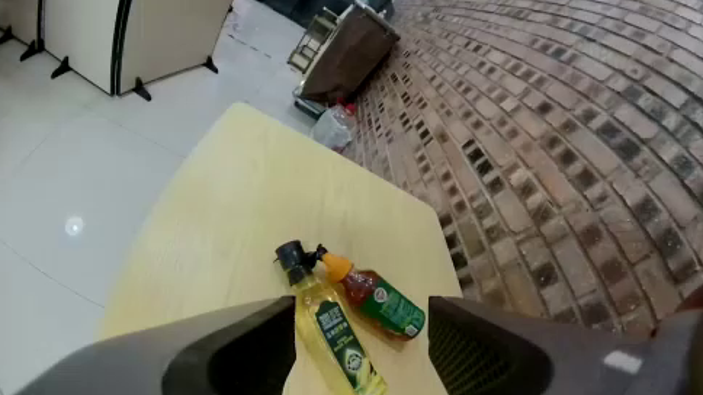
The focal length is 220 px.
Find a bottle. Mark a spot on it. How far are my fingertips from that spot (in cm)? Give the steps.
Where the fingertips would meet: pixel (378, 295), depth ≈ 11.0 cm
Bottle: pixel (368, 291), depth ≈ 26.1 cm
Ahead = object depth - fingertip depth = 26.1 - 11.0 = 15.1 cm
Right of the fingertips ≈ -0.2 cm
Down from the fingertips ≈ 6.8 cm
Distance = √(ahead² + right² + down²) = √(15.1² + (-0.2)² + 6.8²) = 16.6 cm
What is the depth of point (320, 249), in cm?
27.3
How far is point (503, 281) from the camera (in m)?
0.425
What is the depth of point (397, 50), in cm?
166.7
